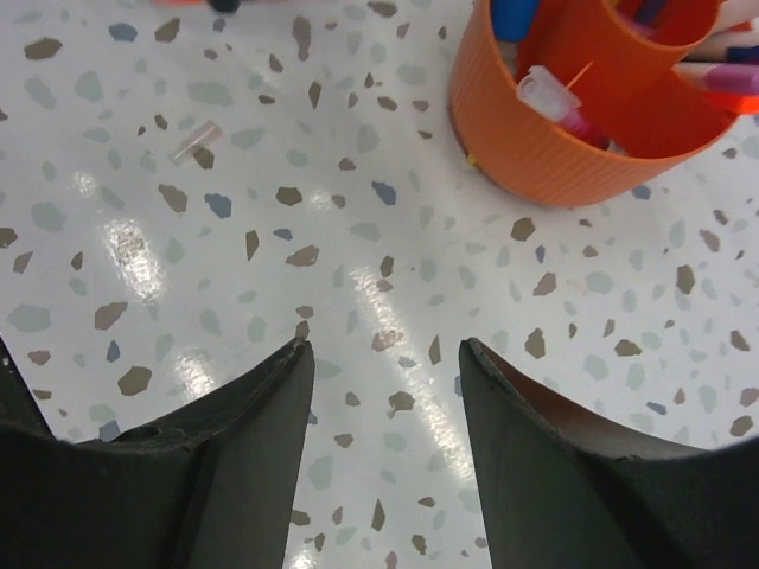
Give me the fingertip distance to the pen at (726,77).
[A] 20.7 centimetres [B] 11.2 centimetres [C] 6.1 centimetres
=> [A]
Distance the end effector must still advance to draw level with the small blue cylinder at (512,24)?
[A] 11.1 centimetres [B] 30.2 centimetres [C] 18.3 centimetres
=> [C]
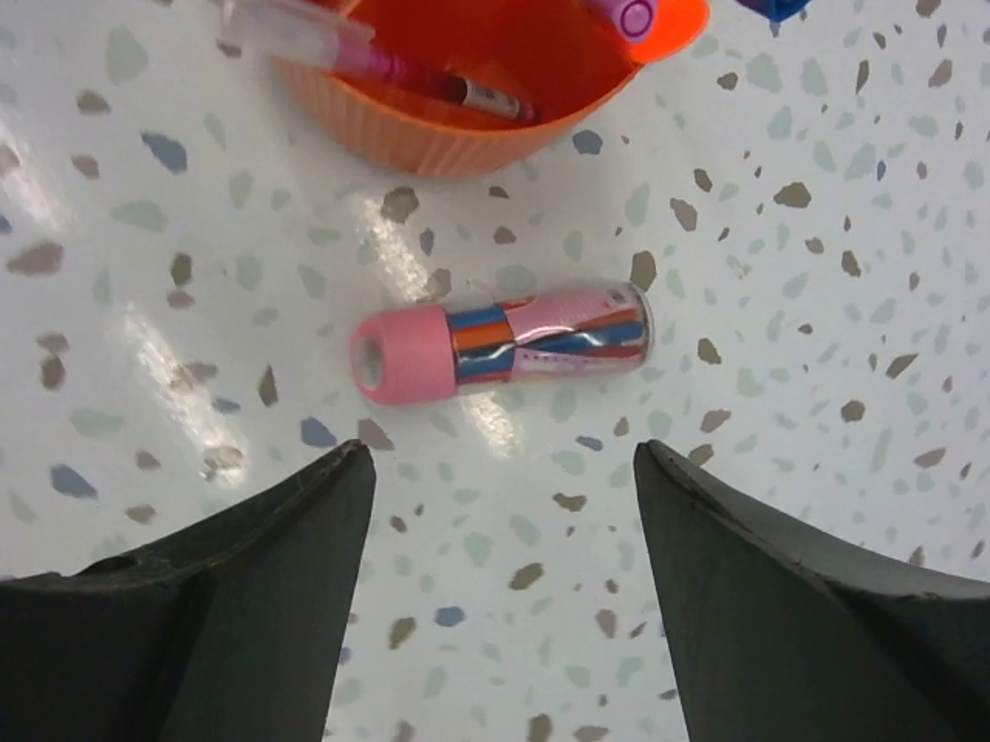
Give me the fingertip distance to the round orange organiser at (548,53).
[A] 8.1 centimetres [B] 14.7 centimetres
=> [B]
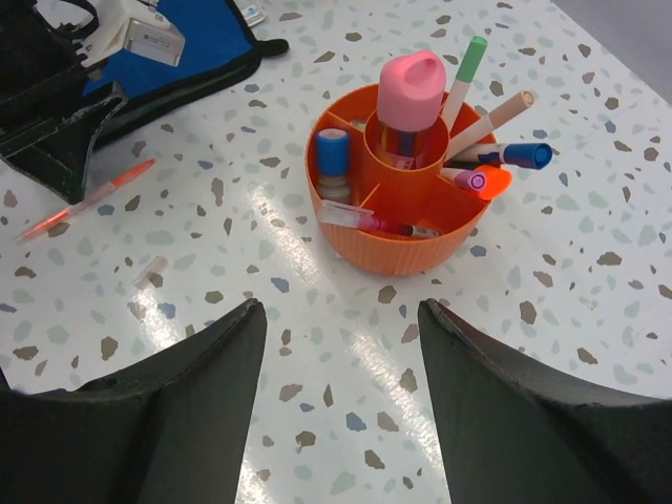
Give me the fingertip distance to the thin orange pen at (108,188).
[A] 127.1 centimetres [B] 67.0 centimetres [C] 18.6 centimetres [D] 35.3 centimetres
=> [D]
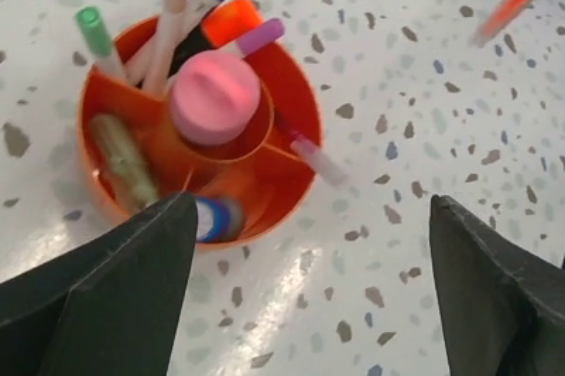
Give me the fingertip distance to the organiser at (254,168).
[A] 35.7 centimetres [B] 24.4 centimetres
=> [B]
